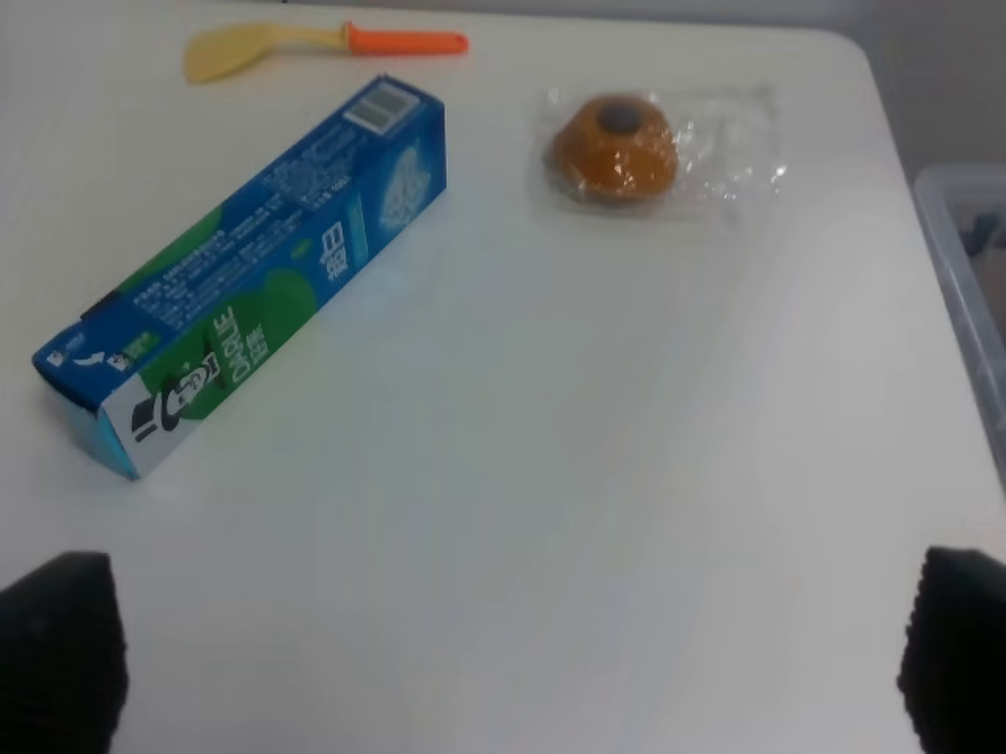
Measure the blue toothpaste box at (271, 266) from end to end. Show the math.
Physical size ≈ 23.9 cm
Edge pixels: (75, 425), (444, 127)
Size in pixels = √((444 - 75)² + (425 - 127)²) = 474 px
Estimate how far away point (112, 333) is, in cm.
40.3
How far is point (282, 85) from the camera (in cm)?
60.4
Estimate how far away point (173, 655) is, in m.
0.381
